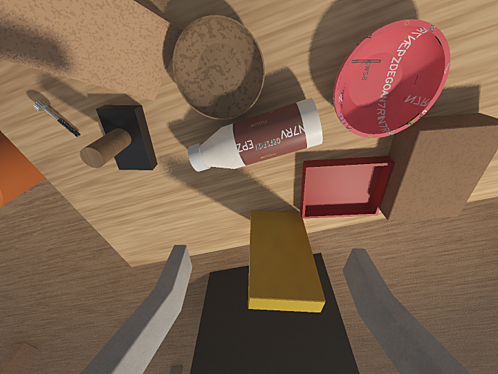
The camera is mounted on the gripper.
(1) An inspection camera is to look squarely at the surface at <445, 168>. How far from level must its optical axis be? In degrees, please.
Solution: 90
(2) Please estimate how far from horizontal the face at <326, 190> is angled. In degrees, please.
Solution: 0
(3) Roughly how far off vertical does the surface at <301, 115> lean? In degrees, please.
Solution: 46
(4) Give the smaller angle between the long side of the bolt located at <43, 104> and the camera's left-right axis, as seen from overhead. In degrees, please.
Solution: 54
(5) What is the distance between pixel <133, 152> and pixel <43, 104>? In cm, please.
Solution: 10
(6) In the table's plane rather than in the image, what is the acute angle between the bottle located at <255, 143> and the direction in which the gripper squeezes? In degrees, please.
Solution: 19
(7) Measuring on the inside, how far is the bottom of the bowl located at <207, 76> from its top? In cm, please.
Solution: 2
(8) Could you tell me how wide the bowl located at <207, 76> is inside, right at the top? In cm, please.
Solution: 8
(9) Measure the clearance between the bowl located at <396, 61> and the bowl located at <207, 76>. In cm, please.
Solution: 6
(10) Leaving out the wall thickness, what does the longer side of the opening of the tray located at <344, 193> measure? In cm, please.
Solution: 9
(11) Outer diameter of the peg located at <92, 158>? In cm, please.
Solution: 2
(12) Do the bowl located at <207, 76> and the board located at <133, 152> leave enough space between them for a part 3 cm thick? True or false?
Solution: True.
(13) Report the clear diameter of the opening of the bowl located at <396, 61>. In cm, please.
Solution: 9
